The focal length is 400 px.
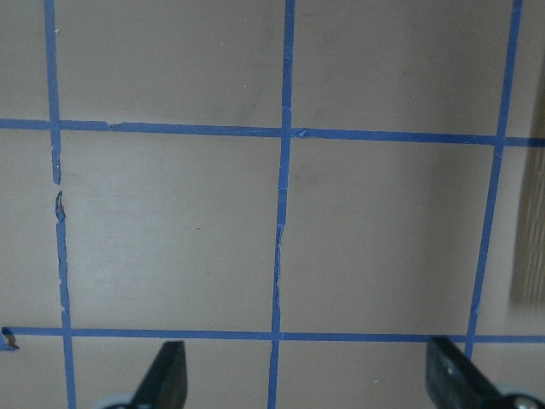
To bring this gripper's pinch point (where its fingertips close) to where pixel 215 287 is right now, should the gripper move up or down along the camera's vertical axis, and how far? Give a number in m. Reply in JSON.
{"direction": "down", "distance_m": 0.039}

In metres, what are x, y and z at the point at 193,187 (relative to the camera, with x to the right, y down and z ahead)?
(-0.089, -0.019, 0.435)

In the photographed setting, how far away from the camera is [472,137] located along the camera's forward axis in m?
0.435

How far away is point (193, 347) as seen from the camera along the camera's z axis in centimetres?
47.4

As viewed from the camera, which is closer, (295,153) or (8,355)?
(295,153)

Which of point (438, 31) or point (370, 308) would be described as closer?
point (438, 31)

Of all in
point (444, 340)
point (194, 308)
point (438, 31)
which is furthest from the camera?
point (194, 308)

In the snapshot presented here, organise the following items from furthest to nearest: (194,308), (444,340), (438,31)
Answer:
(194,308) > (438,31) > (444,340)

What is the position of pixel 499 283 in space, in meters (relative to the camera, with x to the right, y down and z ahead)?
(0.268, 0.094, 0.471)

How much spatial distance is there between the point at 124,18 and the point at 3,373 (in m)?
0.435

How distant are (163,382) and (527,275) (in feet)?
1.599

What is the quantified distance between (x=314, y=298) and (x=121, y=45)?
1.136 feet

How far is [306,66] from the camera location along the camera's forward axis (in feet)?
1.358

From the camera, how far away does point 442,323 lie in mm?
479

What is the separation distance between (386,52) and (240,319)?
13.32 inches

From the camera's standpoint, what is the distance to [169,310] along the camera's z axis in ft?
1.520

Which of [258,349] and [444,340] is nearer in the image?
[444,340]

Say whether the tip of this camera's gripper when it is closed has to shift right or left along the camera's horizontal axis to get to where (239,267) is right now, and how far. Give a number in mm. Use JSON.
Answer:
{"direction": "left", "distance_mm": 52}

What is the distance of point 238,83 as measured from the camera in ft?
1.362

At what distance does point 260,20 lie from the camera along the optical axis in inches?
15.88

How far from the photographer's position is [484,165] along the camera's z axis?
44.2 centimetres

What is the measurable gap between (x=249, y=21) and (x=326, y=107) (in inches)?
4.62

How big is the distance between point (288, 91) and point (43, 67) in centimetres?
25.3

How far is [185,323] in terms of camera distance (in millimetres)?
467

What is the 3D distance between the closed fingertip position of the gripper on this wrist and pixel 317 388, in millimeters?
374

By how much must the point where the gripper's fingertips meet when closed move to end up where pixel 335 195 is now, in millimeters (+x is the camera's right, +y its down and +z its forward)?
(56, -68, 283)

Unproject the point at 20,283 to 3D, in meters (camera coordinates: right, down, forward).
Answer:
(-0.289, 0.090, 0.450)
